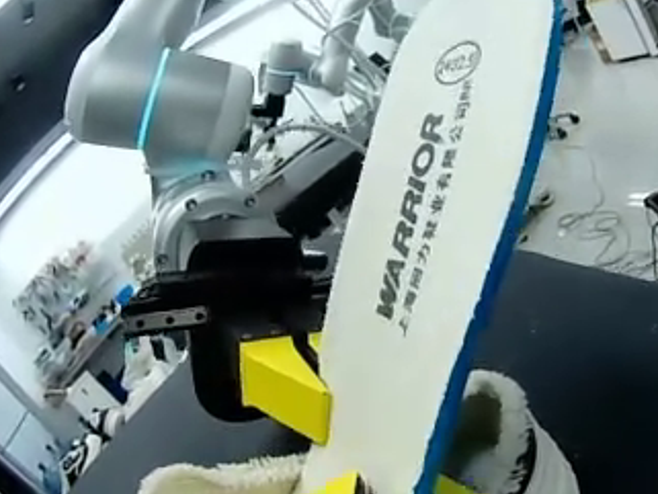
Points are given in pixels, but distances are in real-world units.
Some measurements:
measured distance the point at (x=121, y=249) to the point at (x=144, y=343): 3.4 m.
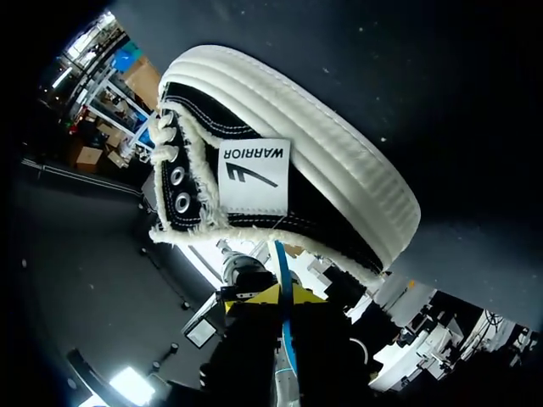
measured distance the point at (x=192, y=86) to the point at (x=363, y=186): 0.1 m.
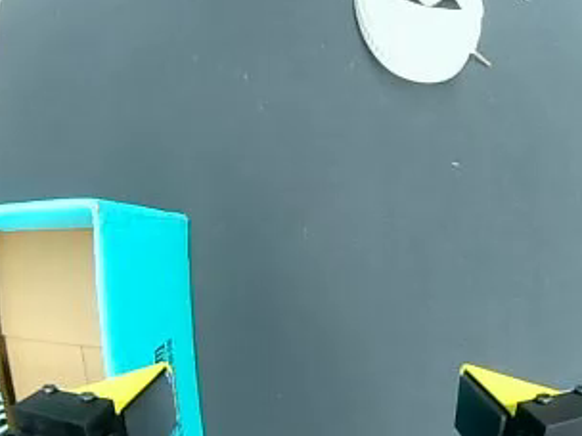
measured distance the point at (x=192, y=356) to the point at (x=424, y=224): 0.2 m.
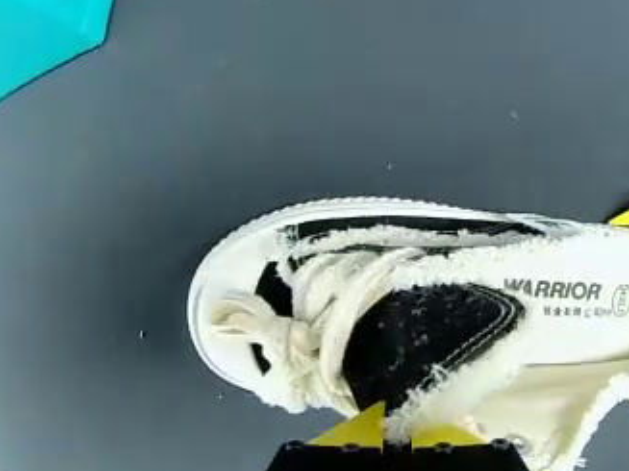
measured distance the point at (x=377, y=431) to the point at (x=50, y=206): 0.3 m.
